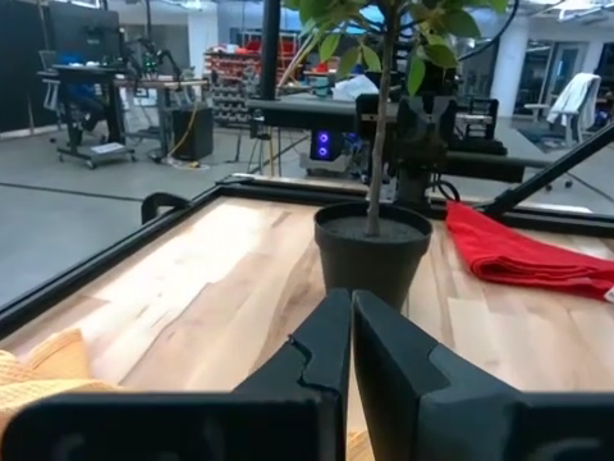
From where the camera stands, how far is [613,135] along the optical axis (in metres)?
0.737

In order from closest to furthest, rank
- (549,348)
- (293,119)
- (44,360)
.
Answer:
1. (44,360)
2. (549,348)
3. (293,119)

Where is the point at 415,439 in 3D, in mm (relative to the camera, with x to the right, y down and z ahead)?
(16, 30, 59)

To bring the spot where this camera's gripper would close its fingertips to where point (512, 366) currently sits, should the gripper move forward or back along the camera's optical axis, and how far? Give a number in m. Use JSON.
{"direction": "forward", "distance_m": 0.306}

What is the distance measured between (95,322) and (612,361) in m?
0.560

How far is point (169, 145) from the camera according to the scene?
4.614m

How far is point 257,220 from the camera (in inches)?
30.61

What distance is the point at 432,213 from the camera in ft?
2.747

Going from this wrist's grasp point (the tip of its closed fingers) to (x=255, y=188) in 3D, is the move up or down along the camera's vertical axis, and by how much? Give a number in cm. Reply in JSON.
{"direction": "up", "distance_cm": 11.3}

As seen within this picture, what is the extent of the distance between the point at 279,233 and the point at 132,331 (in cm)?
32.7

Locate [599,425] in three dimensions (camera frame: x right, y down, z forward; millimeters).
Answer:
(25, 17, 35)

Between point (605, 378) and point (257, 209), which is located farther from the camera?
point (257, 209)

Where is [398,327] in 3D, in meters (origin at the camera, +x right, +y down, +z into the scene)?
(0.018, 0.019, 0.081)

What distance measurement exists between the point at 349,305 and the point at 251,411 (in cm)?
6.0

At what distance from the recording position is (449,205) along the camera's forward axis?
816mm

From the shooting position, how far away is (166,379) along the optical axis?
38.0 cm

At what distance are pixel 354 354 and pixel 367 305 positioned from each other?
0.012m

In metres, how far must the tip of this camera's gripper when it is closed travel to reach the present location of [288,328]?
0.363

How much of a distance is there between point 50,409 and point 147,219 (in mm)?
768

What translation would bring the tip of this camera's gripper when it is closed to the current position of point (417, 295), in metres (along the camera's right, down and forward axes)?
(0.135, 0.066, 0.438)

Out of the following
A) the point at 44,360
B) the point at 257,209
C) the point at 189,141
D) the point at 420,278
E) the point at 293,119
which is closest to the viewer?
the point at 44,360

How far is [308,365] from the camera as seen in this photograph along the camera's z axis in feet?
0.215

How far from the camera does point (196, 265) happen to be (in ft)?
1.954

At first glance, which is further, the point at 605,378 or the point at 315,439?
the point at 605,378

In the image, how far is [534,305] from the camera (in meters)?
0.527

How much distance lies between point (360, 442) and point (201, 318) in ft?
0.846
